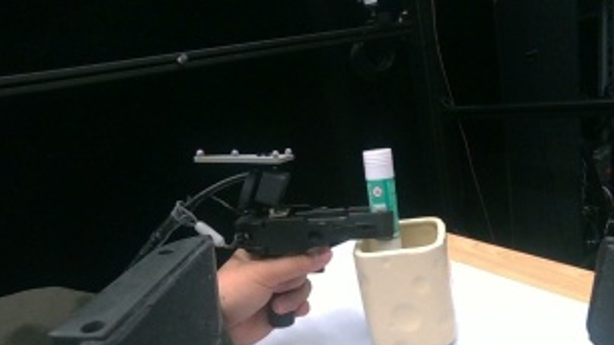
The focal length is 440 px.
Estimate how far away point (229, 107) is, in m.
1.233
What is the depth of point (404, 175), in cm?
162.2
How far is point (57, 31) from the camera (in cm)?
97.9
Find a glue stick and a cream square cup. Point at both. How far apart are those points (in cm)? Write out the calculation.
Glue stick: at (380, 155), depth ≈ 38.7 cm
Cream square cup: at (404, 273), depth ≈ 37.2 cm
Gap across the image ≈ 10.5 cm
Depth gap = 38.7 - 37.2 = 1.5 cm
Distance = √(gap across the image² + depth gap²) = √(10.5² + 1.5²) = 10.6 cm
